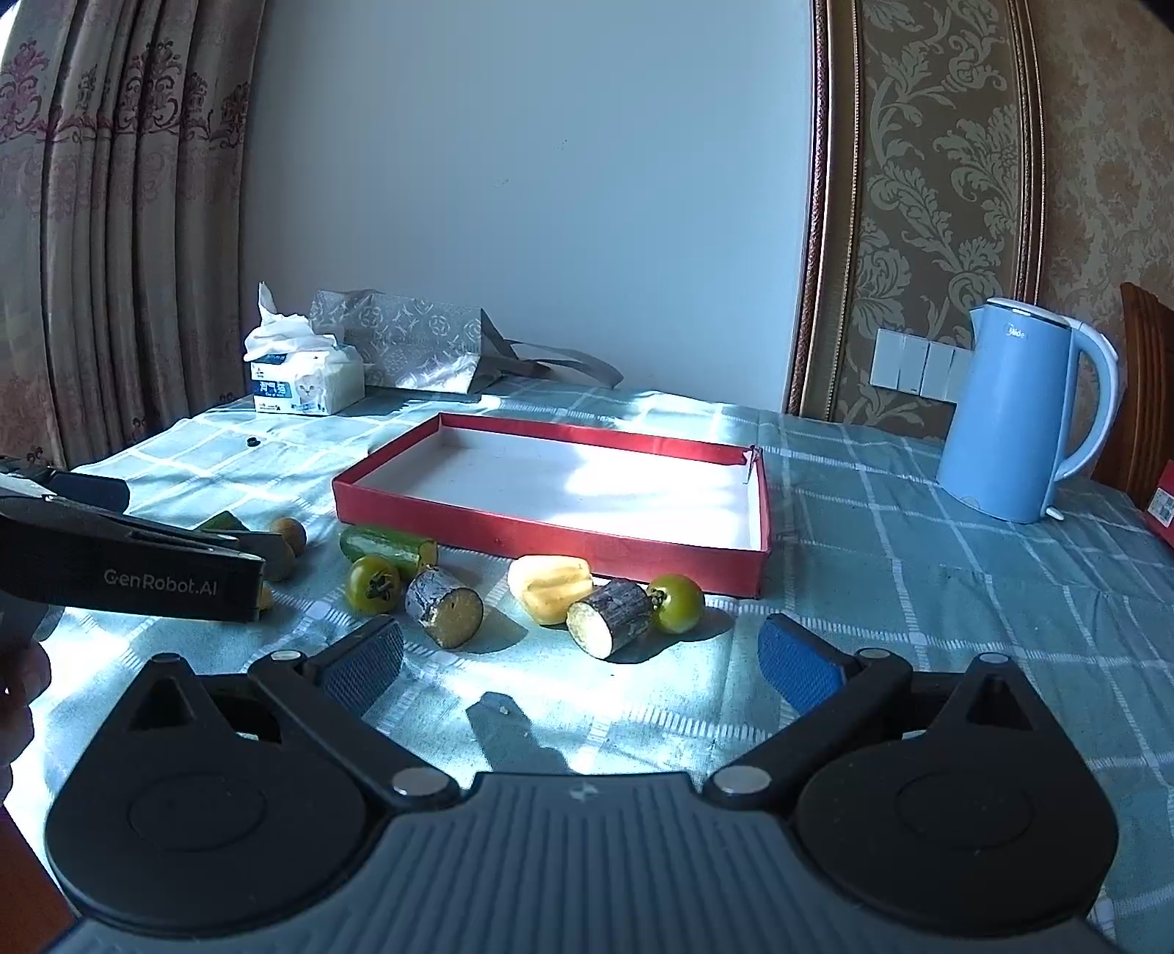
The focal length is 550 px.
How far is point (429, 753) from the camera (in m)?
0.214
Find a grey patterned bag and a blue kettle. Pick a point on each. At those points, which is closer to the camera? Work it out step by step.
Grey patterned bag: at (417, 346), depth ≈ 69.3 cm
Blue kettle: at (1004, 461), depth ≈ 45.4 cm
Comparison: 45.4 < 69.3
Closer: blue kettle
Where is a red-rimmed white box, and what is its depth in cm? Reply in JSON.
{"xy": [637, 505], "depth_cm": 44.0}
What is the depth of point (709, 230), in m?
0.803
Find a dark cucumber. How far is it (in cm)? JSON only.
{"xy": [409, 551], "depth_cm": 31.5}
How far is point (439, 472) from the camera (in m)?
0.479
